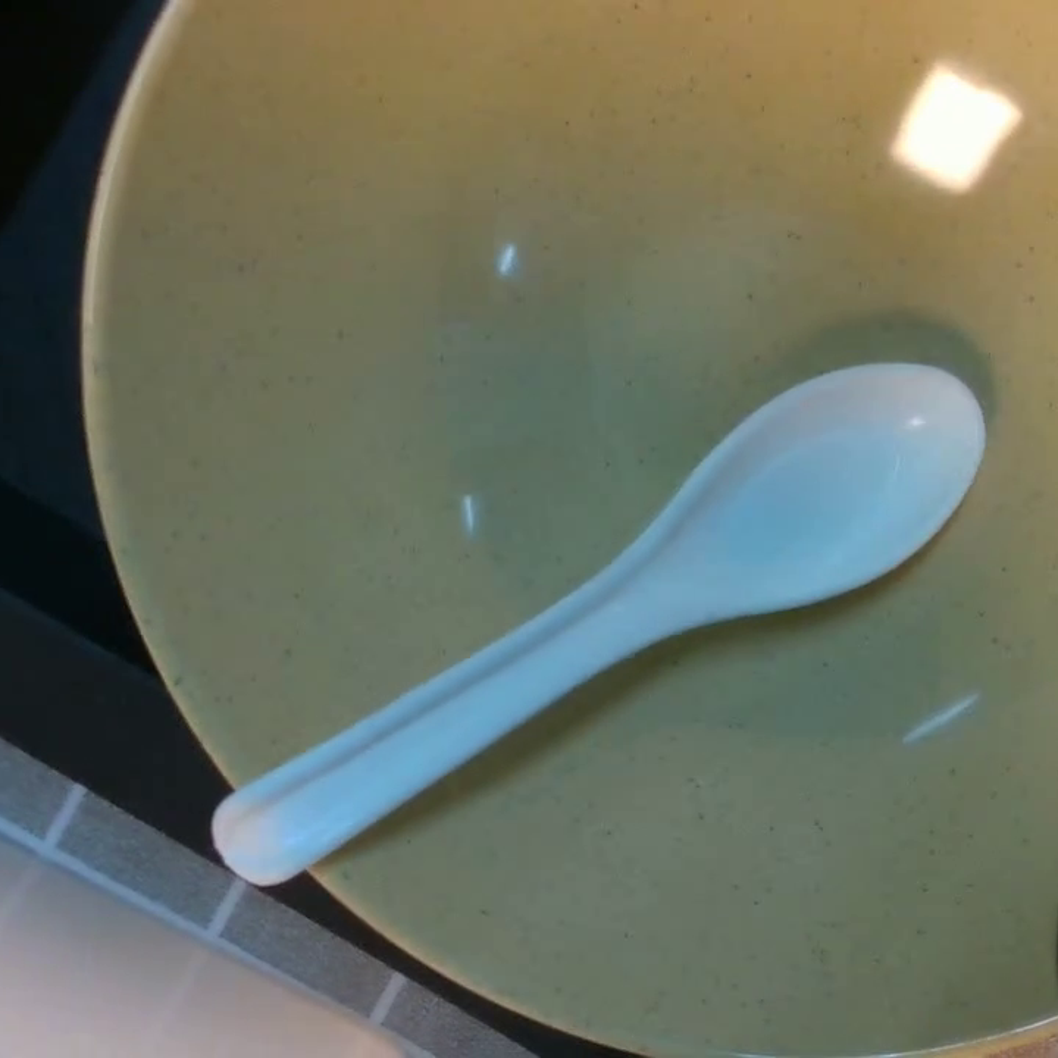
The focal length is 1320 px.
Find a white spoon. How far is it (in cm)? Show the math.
Position in the image: (684, 575)
Edges: (241, 878), (971, 392)
Apparent span = √((971 - 241)² + (878 - 392)²) = 877 px
True span ≈ 15.8 cm
Depth = focal length · true span / apparent span = 1320 · 15.8 / 877 = 23.8 cm
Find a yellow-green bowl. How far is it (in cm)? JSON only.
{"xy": [478, 221], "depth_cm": 24.7}
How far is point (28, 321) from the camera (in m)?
0.292
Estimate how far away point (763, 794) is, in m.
0.243
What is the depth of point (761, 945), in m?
0.223
